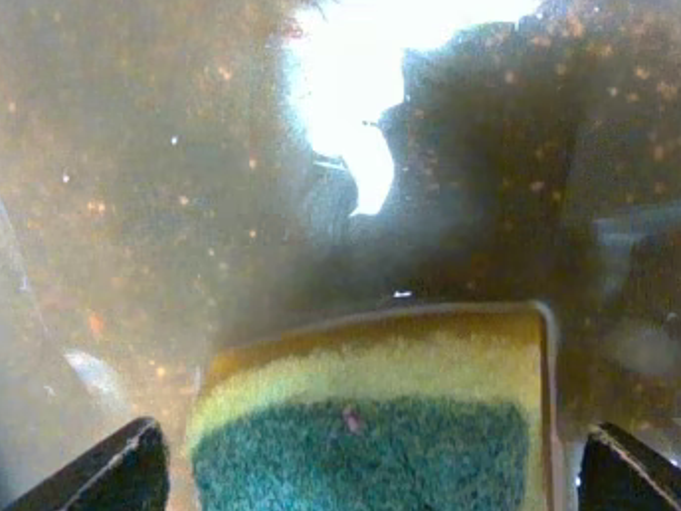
Q: If I'm looking through this camera, how far away is the sponge? Reply in plain English.
A: The sponge sits 9.6 cm from the camera.
